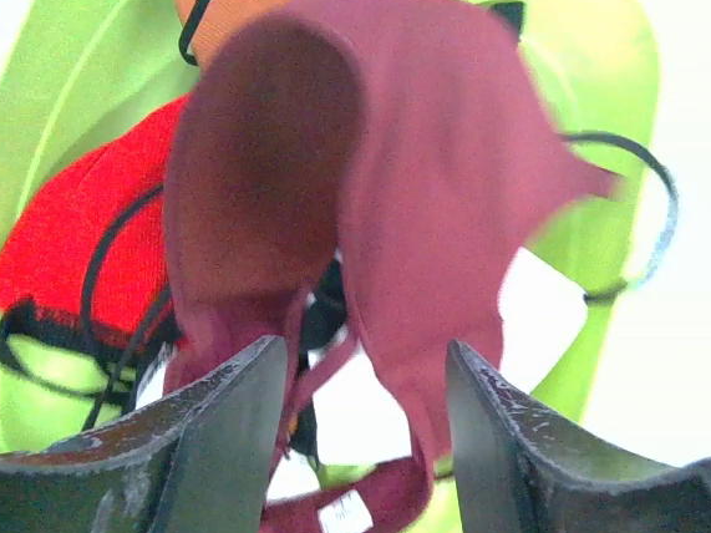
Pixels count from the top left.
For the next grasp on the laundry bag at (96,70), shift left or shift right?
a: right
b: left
b: left
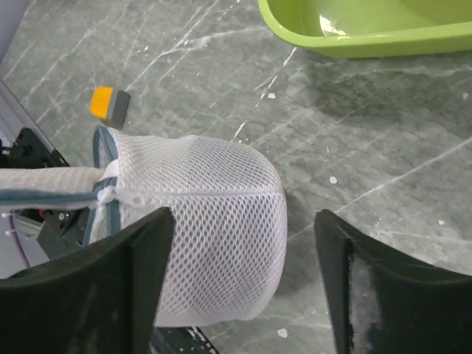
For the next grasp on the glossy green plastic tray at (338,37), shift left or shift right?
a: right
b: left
a: right
